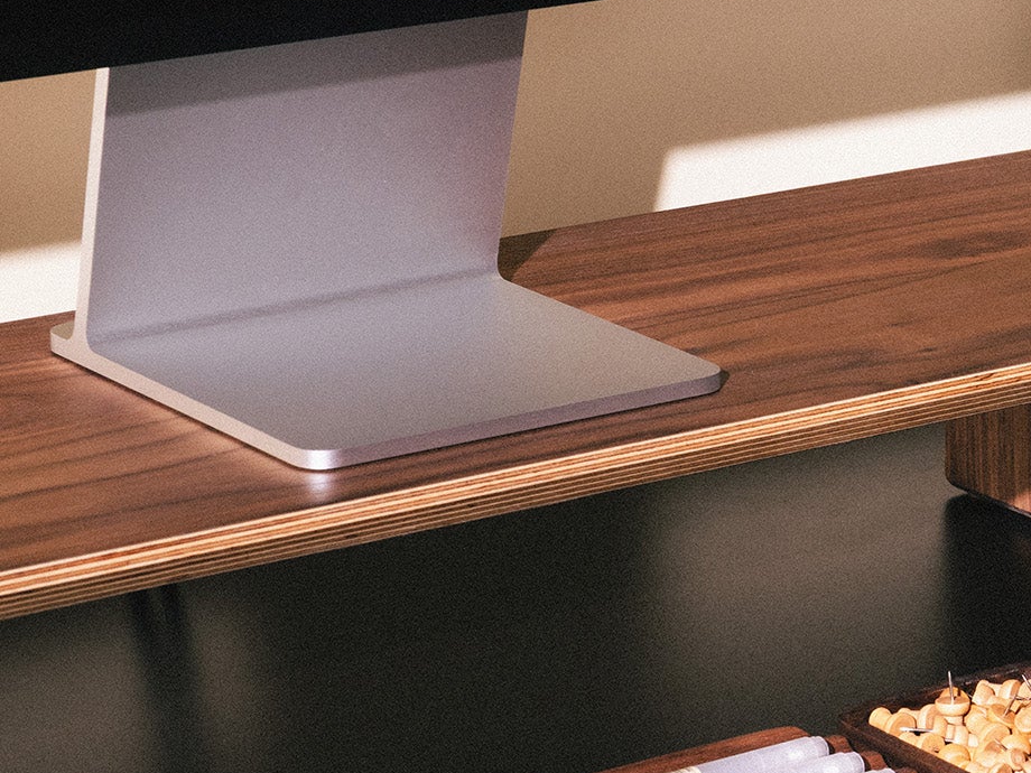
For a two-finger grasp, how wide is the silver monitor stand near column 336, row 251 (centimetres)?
15.3
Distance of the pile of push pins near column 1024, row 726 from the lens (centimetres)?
125.5
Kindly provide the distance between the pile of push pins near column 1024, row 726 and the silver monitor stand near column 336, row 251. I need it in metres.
0.285
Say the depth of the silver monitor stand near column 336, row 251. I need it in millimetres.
1271
